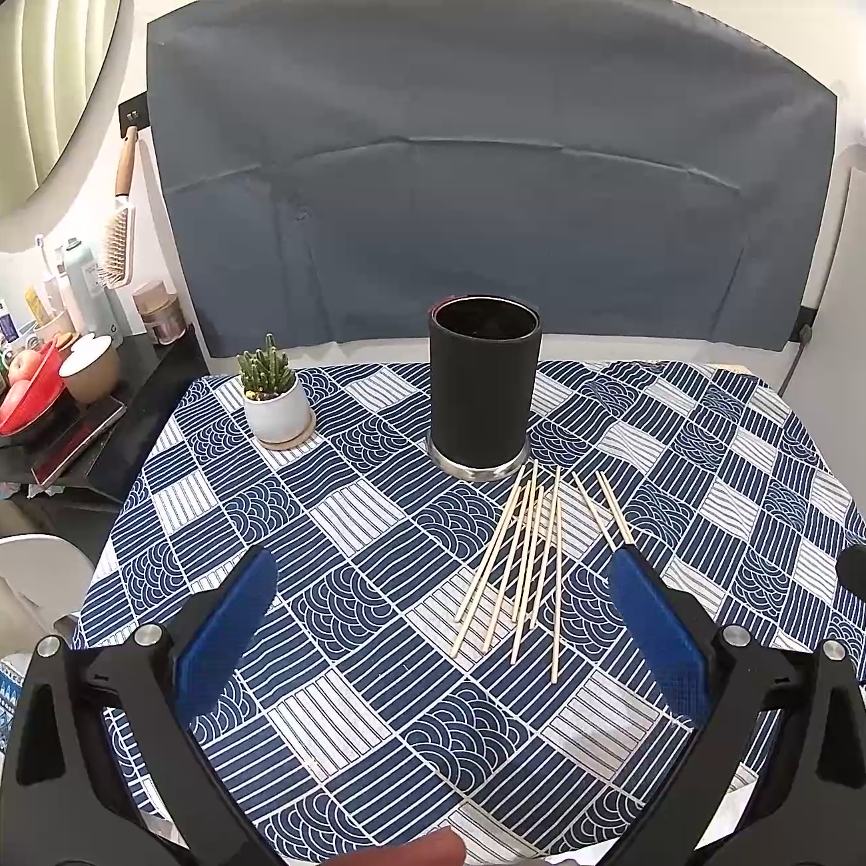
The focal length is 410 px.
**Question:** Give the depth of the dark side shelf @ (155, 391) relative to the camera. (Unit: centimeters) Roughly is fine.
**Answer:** 50 cm, roughly.

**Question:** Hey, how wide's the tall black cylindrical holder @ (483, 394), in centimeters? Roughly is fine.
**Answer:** 10 cm or so.

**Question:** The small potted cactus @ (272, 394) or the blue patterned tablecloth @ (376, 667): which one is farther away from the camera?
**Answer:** Farther: the small potted cactus

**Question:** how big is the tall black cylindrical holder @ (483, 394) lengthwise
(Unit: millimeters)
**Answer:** About 200 mm, I think.

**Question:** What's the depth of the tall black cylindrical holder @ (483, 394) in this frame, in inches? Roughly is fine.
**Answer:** I'd say 15 in.

